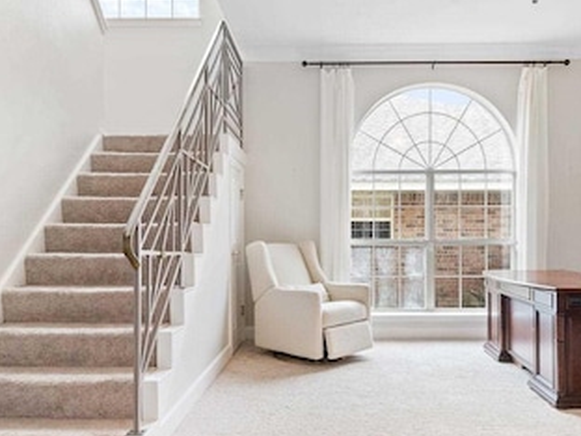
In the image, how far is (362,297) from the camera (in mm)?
4810

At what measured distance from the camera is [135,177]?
14.4ft

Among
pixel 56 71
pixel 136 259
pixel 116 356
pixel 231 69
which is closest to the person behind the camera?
pixel 136 259

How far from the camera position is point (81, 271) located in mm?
3553

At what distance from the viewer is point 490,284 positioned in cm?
474

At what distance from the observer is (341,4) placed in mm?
4501

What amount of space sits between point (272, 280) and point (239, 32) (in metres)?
2.36

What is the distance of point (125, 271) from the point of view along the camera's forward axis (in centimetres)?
352

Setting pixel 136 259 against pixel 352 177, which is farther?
pixel 352 177

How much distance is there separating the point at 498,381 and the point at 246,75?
372 cm

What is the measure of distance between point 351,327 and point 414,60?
9.18 ft

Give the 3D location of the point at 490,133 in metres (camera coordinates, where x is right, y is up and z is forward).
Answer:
(2.11, 0.89, 5.66)

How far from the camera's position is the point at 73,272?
355 cm

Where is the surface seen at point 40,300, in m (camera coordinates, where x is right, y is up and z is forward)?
(-1.46, -0.49, 3.28)

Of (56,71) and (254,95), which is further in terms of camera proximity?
(254,95)

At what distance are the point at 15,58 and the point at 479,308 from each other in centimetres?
459

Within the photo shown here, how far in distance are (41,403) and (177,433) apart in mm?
673

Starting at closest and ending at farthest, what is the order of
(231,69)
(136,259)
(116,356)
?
(136,259) < (116,356) < (231,69)

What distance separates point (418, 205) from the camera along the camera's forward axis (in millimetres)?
5685

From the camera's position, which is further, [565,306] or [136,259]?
[565,306]

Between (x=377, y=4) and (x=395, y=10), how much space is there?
0.68ft

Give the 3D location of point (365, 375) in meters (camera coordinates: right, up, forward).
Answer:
(0.57, -1.18, 4.02)

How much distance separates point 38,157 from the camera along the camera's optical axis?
385 centimetres
